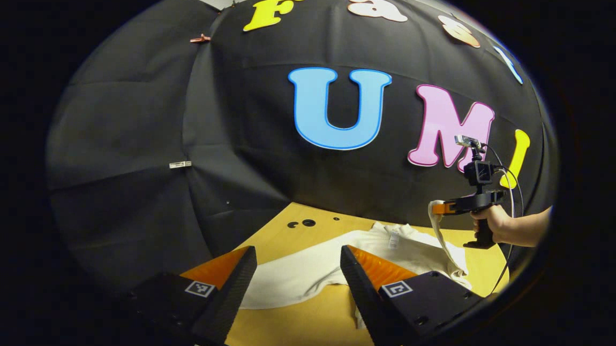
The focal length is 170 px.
I'm trying to tell which is farther from the camera, the point at (369, 238) or the point at (368, 104).
[a] the point at (368, 104)
[b] the point at (369, 238)
[b] the point at (369, 238)
What's the z-distance of the point at (336, 164) from the camera?
[a] 60.1 cm
[b] 628.2 cm
[c] 287.3 cm
[d] 131.4 cm
[a] 60.1 cm
Distance of the point at (317, 182) relative to the point at (368, 104)?
[a] 38.2 cm
[b] 12.9 cm
[c] 26.6 cm
[d] 18.5 cm
[a] 38.2 cm
